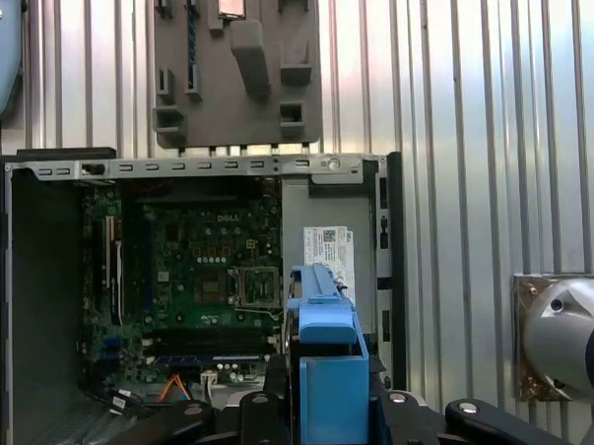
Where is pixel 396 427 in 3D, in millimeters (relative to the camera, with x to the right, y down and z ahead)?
(25, 52, 99)

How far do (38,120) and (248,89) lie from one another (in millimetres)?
279

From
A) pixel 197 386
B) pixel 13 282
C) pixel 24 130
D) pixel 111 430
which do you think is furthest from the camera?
pixel 24 130

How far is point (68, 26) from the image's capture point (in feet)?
1.661

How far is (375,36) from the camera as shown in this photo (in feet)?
1.666

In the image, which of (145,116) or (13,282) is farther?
(145,116)

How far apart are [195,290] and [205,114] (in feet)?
0.726

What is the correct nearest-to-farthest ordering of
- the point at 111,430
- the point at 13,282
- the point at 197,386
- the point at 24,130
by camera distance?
the point at 13,282 → the point at 111,430 → the point at 197,386 → the point at 24,130

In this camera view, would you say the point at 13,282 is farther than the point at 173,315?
No

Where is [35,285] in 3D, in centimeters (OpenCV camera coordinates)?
(-25.1, 6.0, 37.1)

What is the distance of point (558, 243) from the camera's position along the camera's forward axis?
1.642 feet

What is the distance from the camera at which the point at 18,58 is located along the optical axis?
0.475 meters

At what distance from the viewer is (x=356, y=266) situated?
0.338m

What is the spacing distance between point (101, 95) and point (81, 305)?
0.268 meters

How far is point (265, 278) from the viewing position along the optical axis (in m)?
0.474

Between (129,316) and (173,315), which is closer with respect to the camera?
(129,316)

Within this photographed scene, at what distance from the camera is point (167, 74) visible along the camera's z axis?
47.7 cm

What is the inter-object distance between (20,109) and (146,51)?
7.12 inches

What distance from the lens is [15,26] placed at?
18.59 inches

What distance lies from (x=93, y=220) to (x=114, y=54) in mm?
218

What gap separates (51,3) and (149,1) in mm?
128

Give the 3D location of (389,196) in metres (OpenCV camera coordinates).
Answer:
(0.078, -0.022, 0.330)

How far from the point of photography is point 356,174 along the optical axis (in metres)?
0.328
